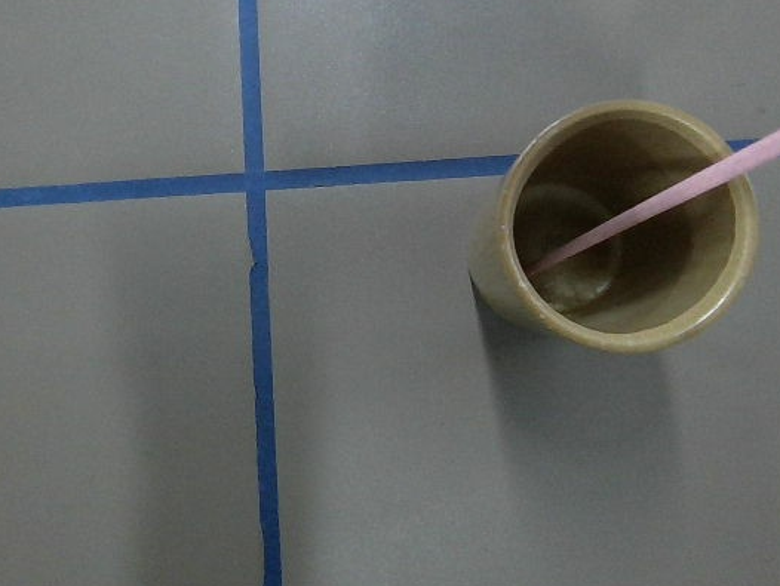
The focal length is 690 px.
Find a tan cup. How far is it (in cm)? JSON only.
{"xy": [642, 291], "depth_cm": 29.3}
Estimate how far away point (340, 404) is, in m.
0.353
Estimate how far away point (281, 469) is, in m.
0.353
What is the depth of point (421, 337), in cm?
35.2
